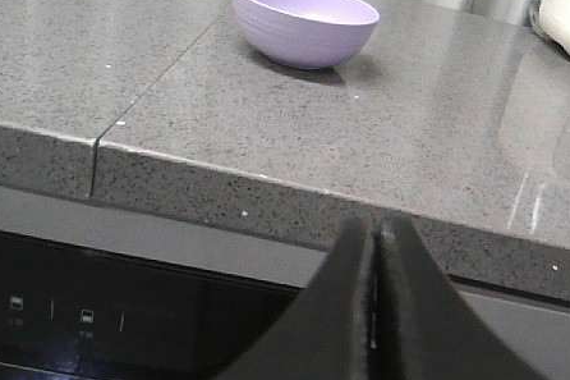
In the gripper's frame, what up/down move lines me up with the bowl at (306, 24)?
It's 5.2 cm down.
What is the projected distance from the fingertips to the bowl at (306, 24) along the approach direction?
Still 41.3 cm.
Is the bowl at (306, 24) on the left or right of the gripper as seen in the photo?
Left for the bowl at (306, 24).
